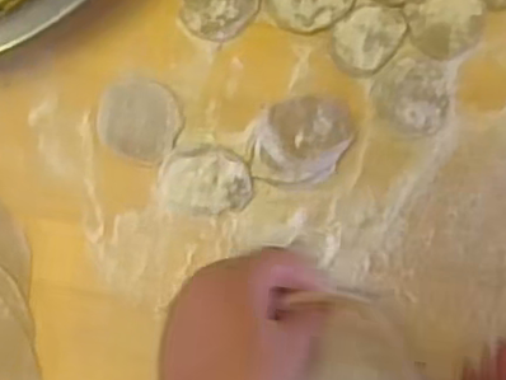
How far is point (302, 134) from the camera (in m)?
0.438
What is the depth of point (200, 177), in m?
0.443
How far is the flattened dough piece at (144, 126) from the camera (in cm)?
45.9
